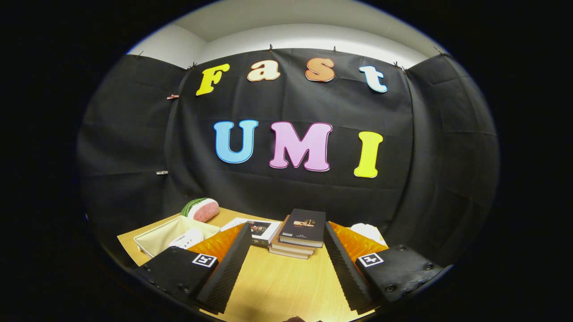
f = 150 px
Distance from camera: which is greater, the spot at 229,219 or the spot at 348,246? Tell me briefly.
I'd go with the spot at 229,219.
Can you tell how far the spot at 204,147 is from the camera? No need to be exact. Tell me briefly.
The spot at 204,147 sits about 0.95 m away.
I need to know: is the spot at 320,180 nearer the camera than the spot at 223,221 is? Write 1 for yes and 0 for no.
0
What distance is the spot at 378,161 from the camera at? No need to be exact. Tell me briefly.
0.81 m from the camera.
Where along the depth axis is the spot at 348,63, counting from the camera? No need to be exact. Tell me briefly.
Depth: 0.73 m.
